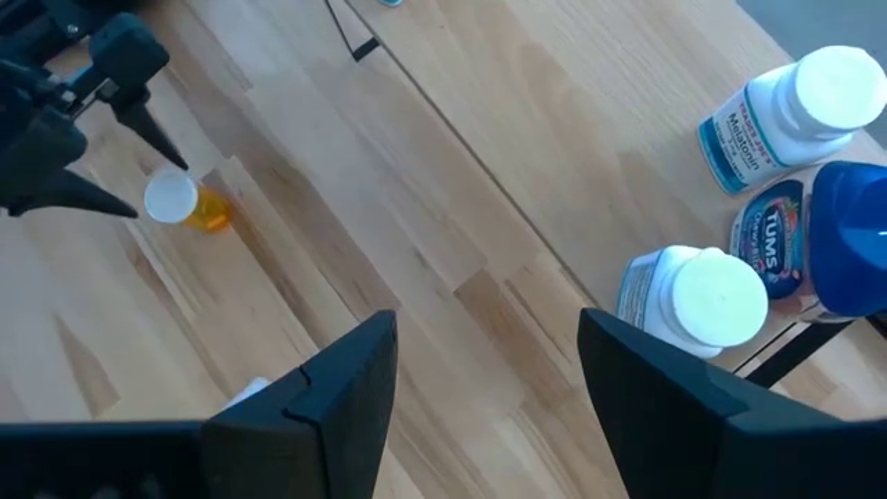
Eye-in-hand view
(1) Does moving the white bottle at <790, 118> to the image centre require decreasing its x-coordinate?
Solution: Yes.
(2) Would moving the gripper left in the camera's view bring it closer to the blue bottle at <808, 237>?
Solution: No.
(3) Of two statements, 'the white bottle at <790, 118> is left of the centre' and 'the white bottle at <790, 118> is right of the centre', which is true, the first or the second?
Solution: The second.
